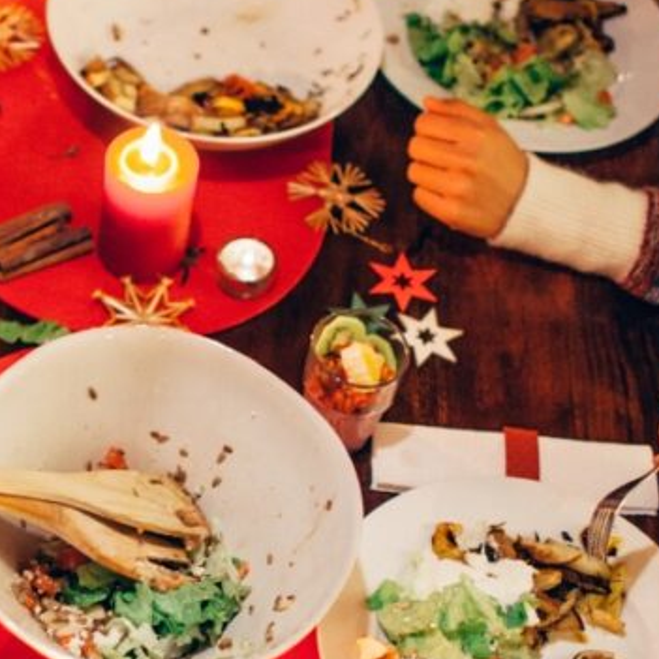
Seen from the camera, of the white paper napkin seen at column 489, row 459 and the wooden serving spoon seen at column 21, row 485 the further one is the white paper napkin.
The real-world distance between the large white serving bowl seen at column 169, row 430 and the wooden serving spoon seen at column 21, row 485 is approximately 15 centimetres.
